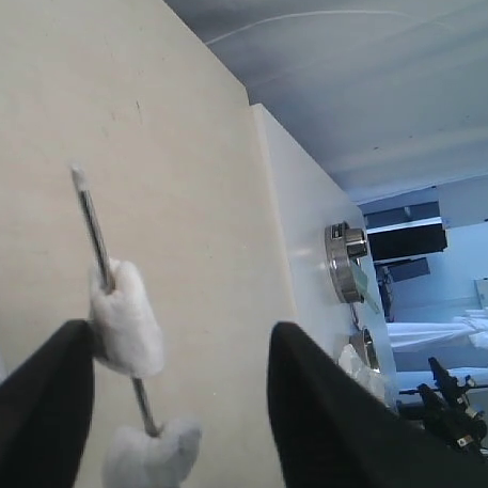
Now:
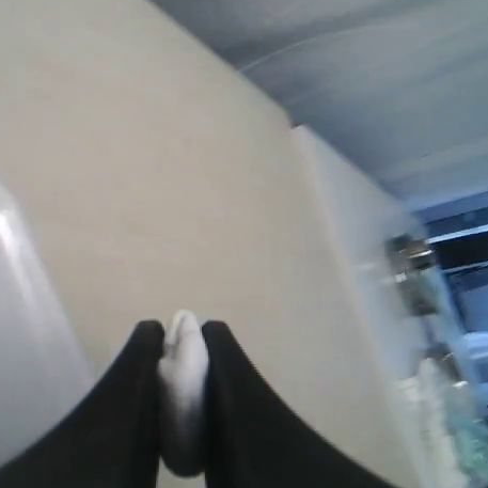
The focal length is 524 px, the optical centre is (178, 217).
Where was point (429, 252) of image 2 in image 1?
[364, 241]
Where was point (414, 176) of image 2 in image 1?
[361, 168]
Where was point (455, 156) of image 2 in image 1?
[401, 153]
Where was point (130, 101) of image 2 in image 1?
[79, 57]
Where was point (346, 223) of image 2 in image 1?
[290, 208]
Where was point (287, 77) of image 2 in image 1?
[250, 54]
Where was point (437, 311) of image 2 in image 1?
[364, 299]
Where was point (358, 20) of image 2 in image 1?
[326, 5]
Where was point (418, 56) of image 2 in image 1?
[379, 49]
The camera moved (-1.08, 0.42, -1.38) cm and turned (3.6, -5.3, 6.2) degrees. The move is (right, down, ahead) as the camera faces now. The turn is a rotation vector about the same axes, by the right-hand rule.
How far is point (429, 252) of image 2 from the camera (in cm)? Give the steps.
Match in image 1: (364, 241)
Lens distortion: small
Without the rotation = (364, 241) rotated by (-3.6, 5.3, -6.2) degrees = (425, 252)
Parallax in x = 425 − 429 = -4 px, too small to triangulate
Depth ≈ 122.1 cm
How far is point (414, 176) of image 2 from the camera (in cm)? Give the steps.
Match in image 1: (361, 168)
Lens distortion: small
Without the rotation = (361, 168) rotated by (-3.6, 5.3, -6.2) degrees = (411, 177)
Parallax in x = 411 − 414 = -3 px, too small to triangulate
Depth ≈ 178.6 cm
